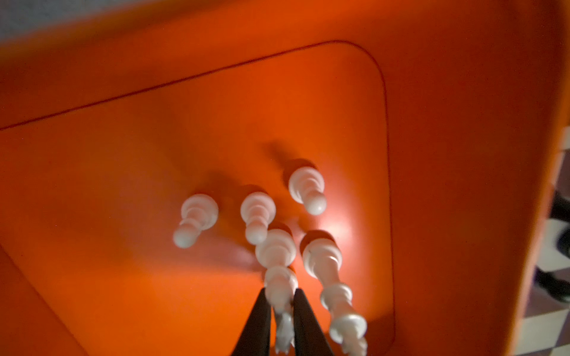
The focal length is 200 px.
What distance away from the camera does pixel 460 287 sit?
0.062 m

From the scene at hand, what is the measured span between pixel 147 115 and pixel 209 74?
2.9 centimetres

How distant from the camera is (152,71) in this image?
0.075 metres

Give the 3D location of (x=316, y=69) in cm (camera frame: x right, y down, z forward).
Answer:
(1.4, -4.1, 7.7)

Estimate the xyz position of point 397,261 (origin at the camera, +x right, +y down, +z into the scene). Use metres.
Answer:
(0.060, 0.038, 0.104)

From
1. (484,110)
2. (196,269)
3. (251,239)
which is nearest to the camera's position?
(484,110)

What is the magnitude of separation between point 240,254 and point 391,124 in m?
0.089

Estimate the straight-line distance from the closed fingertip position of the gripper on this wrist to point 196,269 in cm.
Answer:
4.4

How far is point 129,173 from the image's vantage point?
0.085 metres

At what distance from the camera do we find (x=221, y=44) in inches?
2.90

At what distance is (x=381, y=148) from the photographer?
0.291ft

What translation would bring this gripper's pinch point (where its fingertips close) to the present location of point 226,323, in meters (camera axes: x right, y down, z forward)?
(-0.031, 0.025, 0.022)

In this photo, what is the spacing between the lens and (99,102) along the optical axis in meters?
0.077

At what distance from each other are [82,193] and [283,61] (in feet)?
0.328

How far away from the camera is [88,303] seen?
106 mm

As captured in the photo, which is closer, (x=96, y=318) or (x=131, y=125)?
(x=131, y=125)

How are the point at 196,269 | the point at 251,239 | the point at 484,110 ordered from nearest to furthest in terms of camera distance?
the point at 484,110 → the point at 251,239 → the point at 196,269

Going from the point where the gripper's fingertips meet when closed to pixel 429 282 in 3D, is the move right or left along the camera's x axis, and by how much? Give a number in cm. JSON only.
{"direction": "right", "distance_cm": 5.9}

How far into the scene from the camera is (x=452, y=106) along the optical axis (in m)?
0.051

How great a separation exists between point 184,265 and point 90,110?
74 mm

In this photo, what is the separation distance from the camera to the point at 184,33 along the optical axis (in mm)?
72

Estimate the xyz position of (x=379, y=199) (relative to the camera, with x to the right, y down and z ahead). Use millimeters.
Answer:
(48, 7, 97)

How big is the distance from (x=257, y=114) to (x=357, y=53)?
44 millimetres

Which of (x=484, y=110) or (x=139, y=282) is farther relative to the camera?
(x=139, y=282)

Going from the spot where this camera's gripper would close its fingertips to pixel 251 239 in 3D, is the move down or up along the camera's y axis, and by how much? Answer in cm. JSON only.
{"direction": "up", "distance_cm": 3.1}

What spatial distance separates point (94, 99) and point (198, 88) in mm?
40

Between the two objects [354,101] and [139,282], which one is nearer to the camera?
[354,101]
